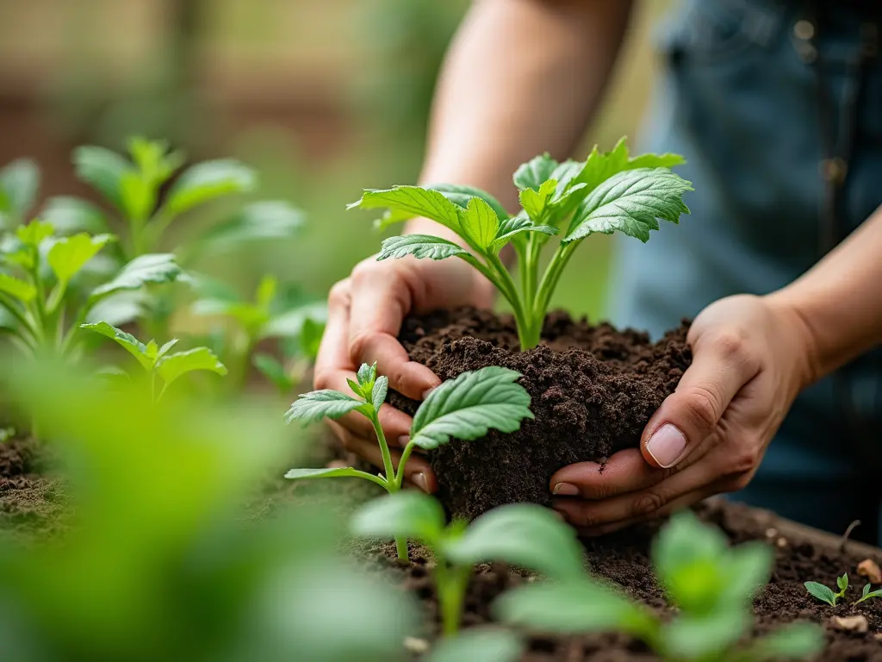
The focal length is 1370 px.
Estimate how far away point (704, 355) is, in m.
0.702
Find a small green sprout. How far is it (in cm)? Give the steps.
Pixel: (537, 220)
Edges: (381, 249), (691, 188)
Size in pixels = sqrt((691 - 381)^2 + (249 - 188)^2) = 316 px
Real size: about 15.4 cm
Distance from the camera = focal length * real size / size in pixels = 1370 * 15.4 / 316 = 66.8 cm
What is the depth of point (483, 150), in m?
0.903
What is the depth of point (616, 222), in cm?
63.3
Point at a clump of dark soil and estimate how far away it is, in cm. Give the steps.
Pixel: (561, 390)
Edges: (394, 406), (688, 364)
Size in pixels = sqrt((688 - 394)^2 + (406 - 364)^2) = 297 px
Real size: about 14.6 cm
Distance from the camera = focal length * real size / size in pixels = 1370 * 14.6 / 297 = 67.3 cm
